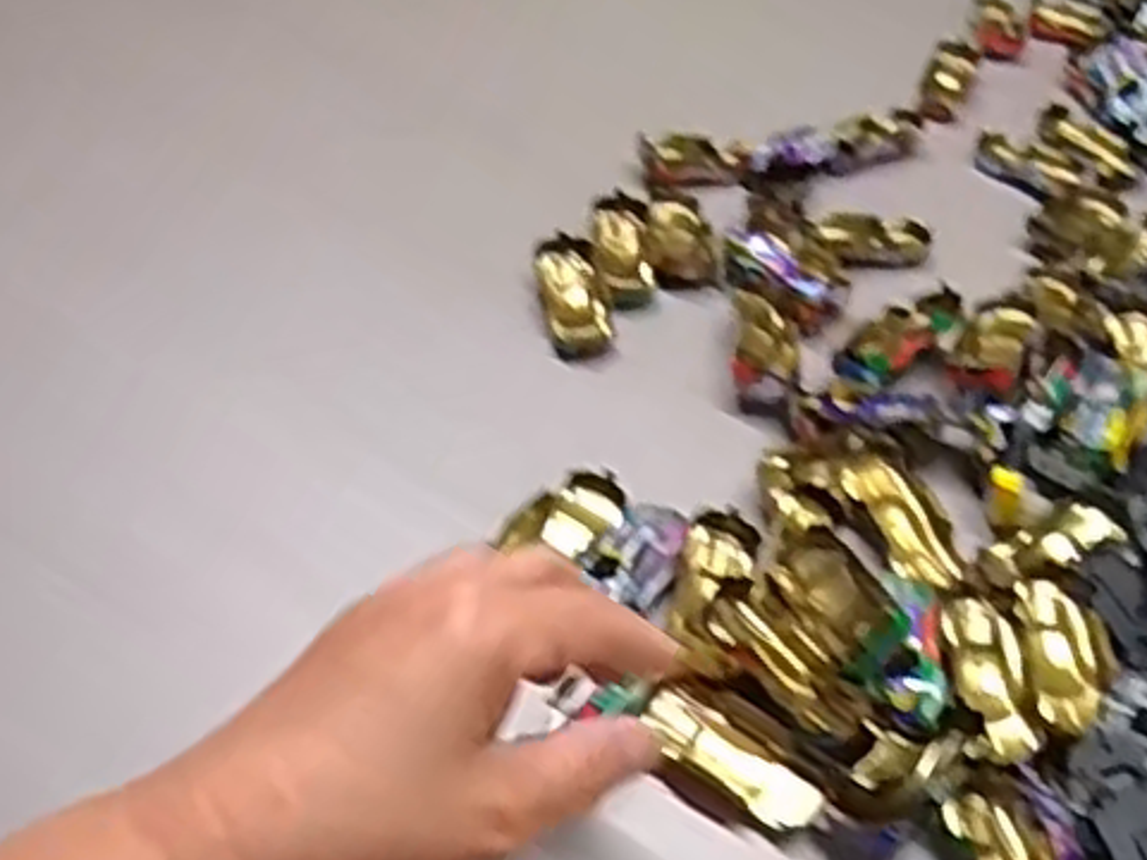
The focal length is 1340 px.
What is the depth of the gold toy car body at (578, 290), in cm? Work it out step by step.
Edge pixels: (556, 234), (589, 360)
Physical size ≈ 5.8 cm
Apparent size = √((589 − 556)² + (360 − 234)²) = 130 px
Distance from the camera = focal length × physical size / apparent size = 1340 × 5.8 / 130 = 59.8 cm
